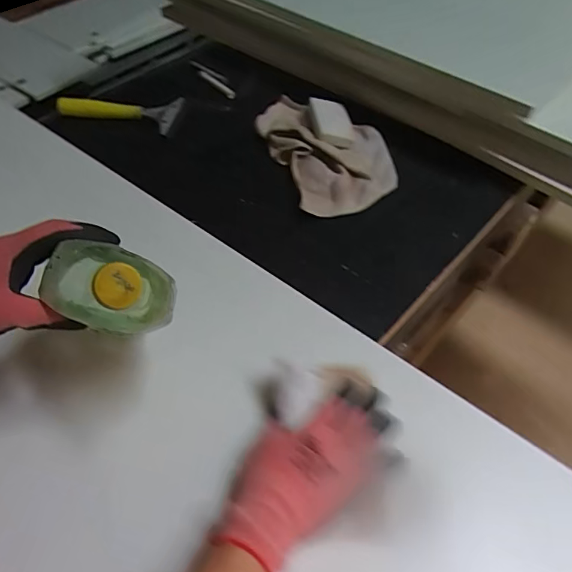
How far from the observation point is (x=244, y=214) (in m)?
0.690

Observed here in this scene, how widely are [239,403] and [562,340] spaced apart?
1316 mm

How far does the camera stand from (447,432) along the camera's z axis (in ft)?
1.445

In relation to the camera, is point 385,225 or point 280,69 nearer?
point 385,225

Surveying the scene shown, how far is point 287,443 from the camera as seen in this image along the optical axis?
39.6 cm

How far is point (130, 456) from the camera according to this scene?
463mm

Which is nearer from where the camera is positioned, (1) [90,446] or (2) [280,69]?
(1) [90,446]

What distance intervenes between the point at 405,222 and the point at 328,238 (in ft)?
0.383

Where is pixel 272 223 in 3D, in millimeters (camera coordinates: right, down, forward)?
(-19, -90, 664)

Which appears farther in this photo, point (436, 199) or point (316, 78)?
point (316, 78)

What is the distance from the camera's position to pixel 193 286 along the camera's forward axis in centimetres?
60.8

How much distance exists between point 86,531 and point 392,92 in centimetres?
73.6

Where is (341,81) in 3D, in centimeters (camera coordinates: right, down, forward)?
(9.8, -36.1, 81.9)

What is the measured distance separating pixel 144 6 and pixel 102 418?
0.984 metres

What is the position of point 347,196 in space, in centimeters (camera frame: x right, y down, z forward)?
(9.0, -13.1, 67.7)

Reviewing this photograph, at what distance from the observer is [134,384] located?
0.502 m

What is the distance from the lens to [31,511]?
0.434 m

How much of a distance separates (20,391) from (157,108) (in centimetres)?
52.8

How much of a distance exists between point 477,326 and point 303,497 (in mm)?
1086

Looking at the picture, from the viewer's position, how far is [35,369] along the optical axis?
0.501 metres

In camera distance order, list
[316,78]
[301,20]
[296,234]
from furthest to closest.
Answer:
1. [316,78]
2. [301,20]
3. [296,234]

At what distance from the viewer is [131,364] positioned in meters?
0.509

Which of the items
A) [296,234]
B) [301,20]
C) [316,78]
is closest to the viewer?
[296,234]
